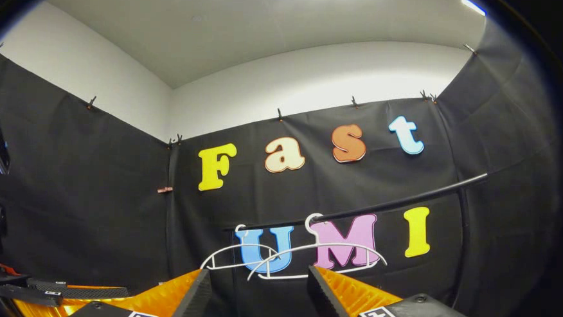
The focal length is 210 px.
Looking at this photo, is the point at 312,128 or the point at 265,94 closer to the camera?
the point at 312,128

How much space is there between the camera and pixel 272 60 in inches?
78.12

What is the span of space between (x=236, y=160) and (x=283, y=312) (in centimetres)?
106.3

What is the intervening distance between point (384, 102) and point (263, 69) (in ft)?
4.164

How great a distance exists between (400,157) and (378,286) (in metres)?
0.811

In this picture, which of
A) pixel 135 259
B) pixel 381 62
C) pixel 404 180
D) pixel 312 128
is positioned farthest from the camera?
pixel 381 62

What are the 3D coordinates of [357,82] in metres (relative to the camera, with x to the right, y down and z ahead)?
(0.681, -0.762, 1.629)

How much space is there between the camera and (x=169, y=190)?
3.869 feet

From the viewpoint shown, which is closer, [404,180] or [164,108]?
[404,180]

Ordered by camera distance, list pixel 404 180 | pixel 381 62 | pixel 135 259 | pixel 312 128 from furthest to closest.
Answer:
pixel 381 62 → pixel 312 128 → pixel 404 180 → pixel 135 259

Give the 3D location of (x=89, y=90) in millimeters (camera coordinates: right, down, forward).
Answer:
(-1407, -649, 960)

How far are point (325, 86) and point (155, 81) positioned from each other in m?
1.790

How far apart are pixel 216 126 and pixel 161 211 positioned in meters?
0.968

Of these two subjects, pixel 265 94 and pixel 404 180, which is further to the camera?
pixel 265 94

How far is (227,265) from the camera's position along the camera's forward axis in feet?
3.217

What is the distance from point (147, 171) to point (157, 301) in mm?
1238

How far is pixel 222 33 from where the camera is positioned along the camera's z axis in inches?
64.04

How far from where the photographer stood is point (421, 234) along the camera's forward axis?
2.797ft

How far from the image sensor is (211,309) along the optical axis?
0.876 meters

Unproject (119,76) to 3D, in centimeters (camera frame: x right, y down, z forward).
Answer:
(-142.4, -91.4, 130.9)

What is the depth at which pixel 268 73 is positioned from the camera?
1.898 m

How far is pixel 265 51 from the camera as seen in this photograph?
1.970m

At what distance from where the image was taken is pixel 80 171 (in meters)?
0.600
